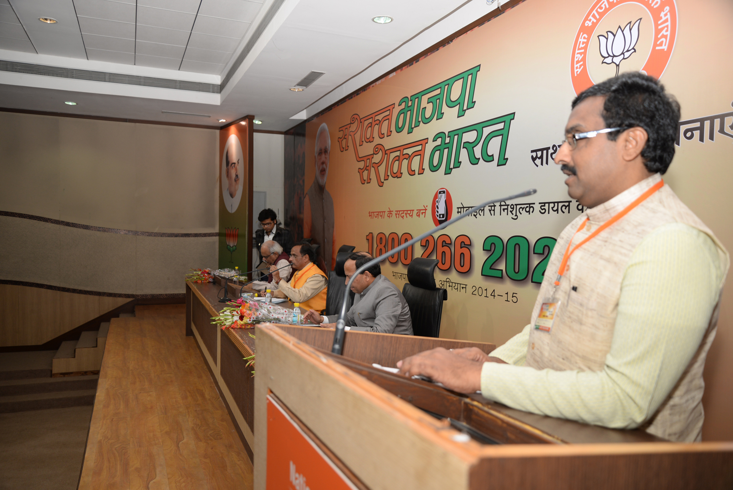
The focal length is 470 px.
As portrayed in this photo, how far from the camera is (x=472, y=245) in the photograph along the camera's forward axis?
9.75 feet

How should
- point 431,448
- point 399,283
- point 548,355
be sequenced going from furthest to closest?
point 399,283 → point 548,355 → point 431,448

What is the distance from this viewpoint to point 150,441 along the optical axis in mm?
2861

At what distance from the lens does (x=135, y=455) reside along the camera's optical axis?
106 inches

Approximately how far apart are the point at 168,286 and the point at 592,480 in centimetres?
752

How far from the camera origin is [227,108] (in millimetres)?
6008

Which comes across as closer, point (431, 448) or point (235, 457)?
point (431, 448)

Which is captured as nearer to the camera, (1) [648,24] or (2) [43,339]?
(1) [648,24]

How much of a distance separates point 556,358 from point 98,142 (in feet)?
24.3

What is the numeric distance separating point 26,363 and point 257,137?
14.1 feet

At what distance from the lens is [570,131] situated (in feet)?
3.59

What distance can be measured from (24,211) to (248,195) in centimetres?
320

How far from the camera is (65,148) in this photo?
6.66 m

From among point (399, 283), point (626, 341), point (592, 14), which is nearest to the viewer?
point (626, 341)

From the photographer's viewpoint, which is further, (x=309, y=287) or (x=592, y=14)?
(x=309, y=287)

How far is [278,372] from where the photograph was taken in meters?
1.03

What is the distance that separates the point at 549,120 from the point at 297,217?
4488 mm

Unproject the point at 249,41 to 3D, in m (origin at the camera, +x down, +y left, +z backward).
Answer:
(-1.87, 1.08, -4.31)

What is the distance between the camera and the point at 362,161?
4.49 m

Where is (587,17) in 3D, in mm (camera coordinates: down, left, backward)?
(-1072, -1043, -2215)

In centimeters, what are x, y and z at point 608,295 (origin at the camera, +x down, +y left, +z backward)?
(10, -48, -93)

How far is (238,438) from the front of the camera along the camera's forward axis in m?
2.90

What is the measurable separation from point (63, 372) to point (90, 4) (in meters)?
4.12
